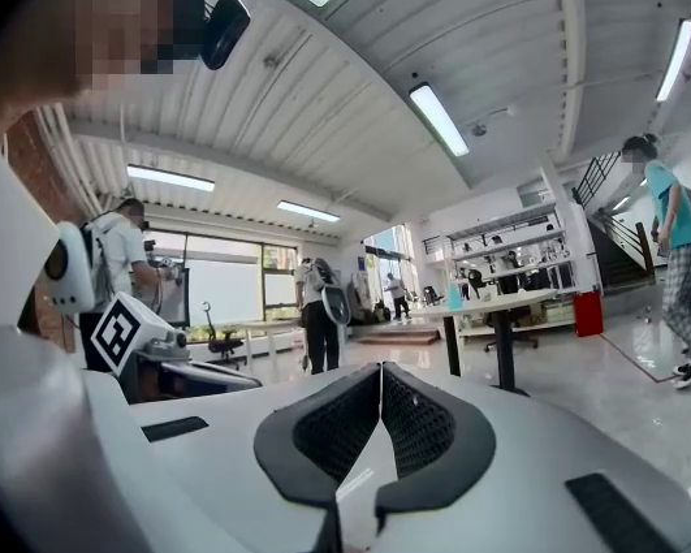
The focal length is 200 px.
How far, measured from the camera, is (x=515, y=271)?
2287 mm

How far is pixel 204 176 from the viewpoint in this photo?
8.412 feet

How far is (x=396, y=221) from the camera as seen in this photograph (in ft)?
14.454

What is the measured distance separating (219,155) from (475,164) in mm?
3864

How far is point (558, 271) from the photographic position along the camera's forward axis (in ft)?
6.953

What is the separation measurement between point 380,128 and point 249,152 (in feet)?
5.657

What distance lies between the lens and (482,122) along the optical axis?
5.703 ft

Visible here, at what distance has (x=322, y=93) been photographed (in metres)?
1.539

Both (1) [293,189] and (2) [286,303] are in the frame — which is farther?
(2) [286,303]

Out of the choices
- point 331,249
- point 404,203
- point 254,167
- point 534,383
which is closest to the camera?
point 534,383

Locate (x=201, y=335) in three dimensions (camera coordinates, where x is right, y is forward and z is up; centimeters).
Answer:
(-297.9, 361.9, -119.3)

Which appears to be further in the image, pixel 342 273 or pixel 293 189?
pixel 342 273

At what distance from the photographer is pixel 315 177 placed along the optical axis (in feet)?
9.761

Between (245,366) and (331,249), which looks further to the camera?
(331,249)

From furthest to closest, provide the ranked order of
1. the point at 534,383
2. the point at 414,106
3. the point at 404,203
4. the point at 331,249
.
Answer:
the point at 331,249
the point at 404,203
the point at 414,106
the point at 534,383

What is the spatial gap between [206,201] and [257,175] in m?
1.520

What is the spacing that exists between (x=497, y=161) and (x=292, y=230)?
15.353ft

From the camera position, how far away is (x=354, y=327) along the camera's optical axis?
542.4cm

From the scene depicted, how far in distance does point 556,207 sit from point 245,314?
6222 mm

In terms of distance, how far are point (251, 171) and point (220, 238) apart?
7.637ft

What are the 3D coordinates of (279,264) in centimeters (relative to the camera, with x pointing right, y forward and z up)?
(-167.5, 493.3, 28.7)

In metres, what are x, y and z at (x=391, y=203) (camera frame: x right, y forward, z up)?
(0.952, 3.979, 1.572)

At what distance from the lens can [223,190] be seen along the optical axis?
3.007 m
